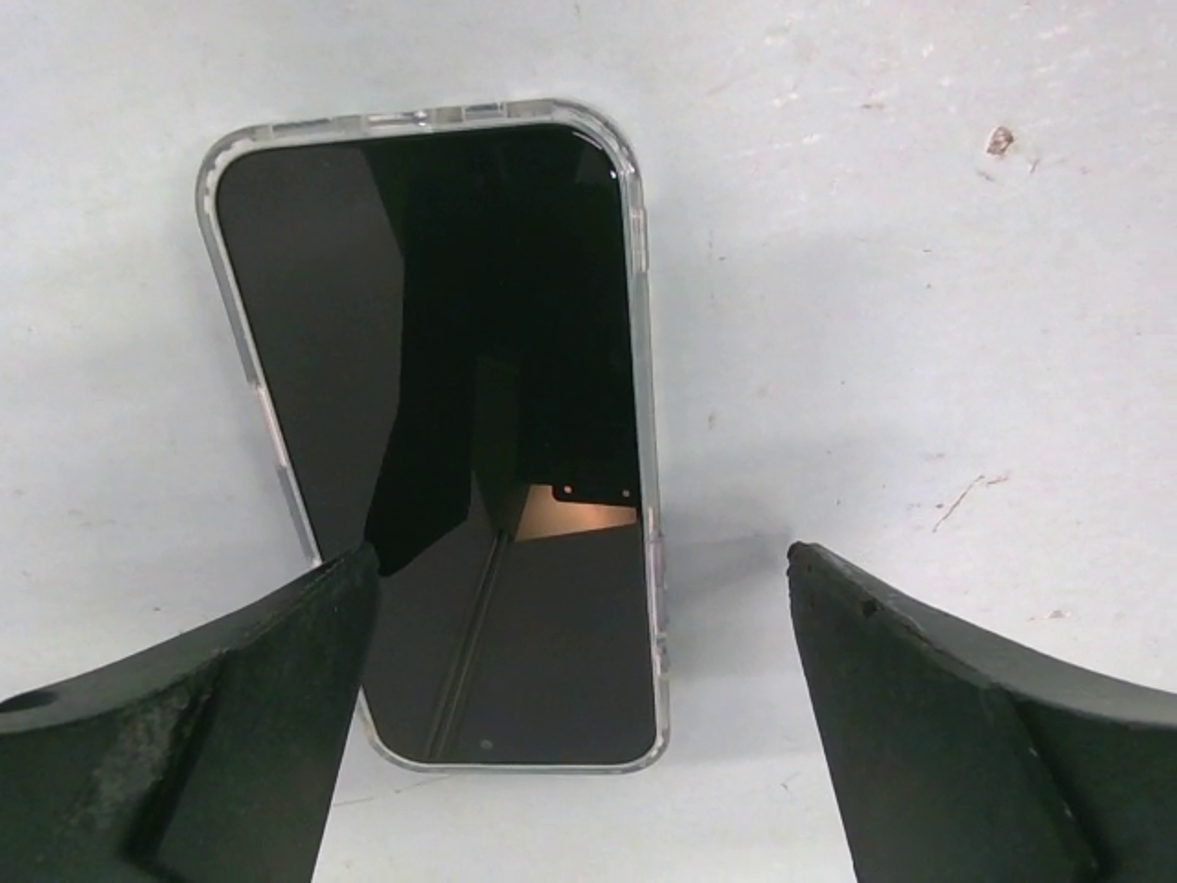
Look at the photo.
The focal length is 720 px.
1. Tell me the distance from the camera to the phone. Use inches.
4.9 in
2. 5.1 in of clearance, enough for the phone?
yes
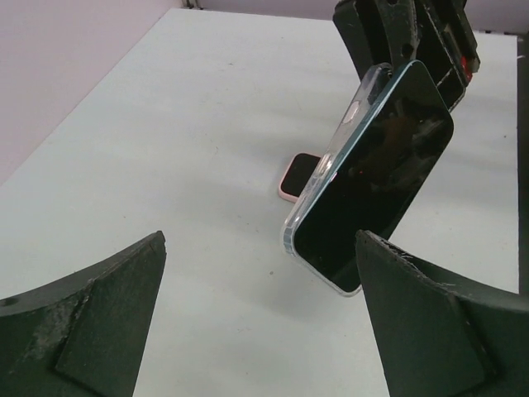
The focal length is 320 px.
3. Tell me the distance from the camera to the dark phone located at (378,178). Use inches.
7.7 in
